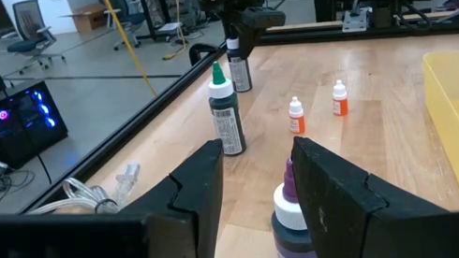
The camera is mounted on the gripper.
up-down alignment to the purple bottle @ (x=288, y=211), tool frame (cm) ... down 9.4
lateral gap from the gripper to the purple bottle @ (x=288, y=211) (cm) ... right 3.2
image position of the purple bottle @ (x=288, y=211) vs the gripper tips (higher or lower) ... lower
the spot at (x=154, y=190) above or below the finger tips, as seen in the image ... below
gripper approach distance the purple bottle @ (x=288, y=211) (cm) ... 7.2
